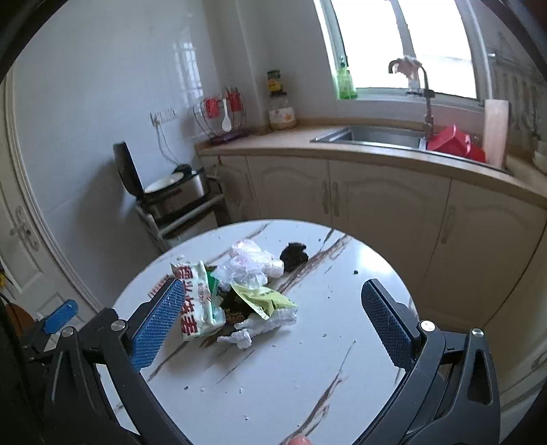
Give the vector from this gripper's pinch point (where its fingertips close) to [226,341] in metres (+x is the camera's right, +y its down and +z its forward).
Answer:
(-0.060, 0.128, 0.125)

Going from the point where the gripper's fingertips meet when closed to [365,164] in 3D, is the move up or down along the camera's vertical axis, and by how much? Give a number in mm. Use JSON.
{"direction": "up", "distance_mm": 222}

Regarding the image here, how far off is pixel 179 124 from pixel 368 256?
1.235 m

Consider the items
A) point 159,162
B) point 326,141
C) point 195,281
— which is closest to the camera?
point 195,281

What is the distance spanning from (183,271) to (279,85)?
4.158 feet

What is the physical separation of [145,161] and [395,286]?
4.086 feet

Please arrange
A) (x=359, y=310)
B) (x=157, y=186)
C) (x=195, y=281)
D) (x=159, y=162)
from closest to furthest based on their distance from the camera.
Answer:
(x=359, y=310) < (x=195, y=281) < (x=157, y=186) < (x=159, y=162)

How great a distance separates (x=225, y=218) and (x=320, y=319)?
992 mm

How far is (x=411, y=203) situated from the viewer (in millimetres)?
570

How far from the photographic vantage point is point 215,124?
117.9 centimetres

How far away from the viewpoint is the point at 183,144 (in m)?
1.166

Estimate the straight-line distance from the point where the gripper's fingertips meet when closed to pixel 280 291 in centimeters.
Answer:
22.3

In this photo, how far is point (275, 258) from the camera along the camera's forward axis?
36.2 centimetres

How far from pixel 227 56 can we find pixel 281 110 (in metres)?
0.579

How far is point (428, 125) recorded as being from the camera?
0.697m

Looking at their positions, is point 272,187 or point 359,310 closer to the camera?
point 359,310

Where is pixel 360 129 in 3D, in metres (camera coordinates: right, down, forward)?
(0.484, -0.491, 0.983)

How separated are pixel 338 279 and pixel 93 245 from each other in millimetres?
1224

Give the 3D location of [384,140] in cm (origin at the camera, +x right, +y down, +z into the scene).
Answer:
(58.1, -41.1, 90.6)

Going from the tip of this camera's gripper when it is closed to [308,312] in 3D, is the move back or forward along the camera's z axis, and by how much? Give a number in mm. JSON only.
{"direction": "forward", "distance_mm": 162}

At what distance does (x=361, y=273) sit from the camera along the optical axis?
12.96 inches

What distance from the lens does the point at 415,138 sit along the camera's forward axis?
79.8 cm

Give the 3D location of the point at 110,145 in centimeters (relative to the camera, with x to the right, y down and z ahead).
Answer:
(-85.1, -40.5, 83.6)

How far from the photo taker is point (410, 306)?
24.7 cm

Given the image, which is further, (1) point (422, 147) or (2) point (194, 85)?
(2) point (194, 85)

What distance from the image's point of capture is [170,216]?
0.932 meters

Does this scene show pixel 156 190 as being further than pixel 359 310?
Yes
